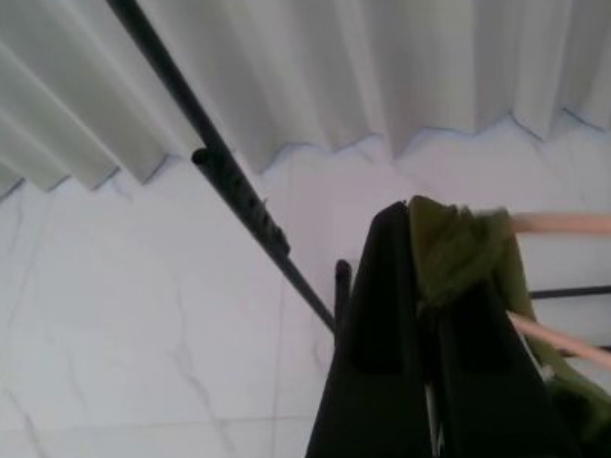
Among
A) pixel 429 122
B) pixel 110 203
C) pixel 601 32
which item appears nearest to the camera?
pixel 601 32

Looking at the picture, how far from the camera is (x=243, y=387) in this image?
1226 millimetres

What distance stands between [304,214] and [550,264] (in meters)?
0.674

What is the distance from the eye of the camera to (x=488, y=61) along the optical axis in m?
1.172

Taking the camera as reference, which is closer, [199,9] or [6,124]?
[199,9]

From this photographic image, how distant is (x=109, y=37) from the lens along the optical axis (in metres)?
1.186

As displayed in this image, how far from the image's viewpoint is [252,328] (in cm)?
129.3

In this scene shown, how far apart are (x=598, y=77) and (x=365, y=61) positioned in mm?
595

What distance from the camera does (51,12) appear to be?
1.169 meters

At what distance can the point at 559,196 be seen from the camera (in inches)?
48.62

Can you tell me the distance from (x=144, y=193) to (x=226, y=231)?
33.9 centimetres

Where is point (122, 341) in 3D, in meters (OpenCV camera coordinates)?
(-0.480, 0.300, 1.380)

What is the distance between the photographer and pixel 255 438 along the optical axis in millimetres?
1157

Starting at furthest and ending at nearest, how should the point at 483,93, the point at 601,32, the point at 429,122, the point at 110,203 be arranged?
the point at 110,203
the point at 429,122
the point at 483,93
the point at 601,32

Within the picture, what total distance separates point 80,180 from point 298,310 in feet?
2.778

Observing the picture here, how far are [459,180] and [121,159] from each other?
990 millimetres

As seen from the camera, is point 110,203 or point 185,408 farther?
point 110,203

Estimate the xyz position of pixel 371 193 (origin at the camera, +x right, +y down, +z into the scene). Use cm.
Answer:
(19.3, -10.2, 139.5)

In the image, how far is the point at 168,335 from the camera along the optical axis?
135.3cm

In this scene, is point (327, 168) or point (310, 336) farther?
point (327, 168)

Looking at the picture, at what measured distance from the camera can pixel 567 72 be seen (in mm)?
1138

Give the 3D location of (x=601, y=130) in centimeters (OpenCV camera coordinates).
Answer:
(83.3, -28.0, 129.3)

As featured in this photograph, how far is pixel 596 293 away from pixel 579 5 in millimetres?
653
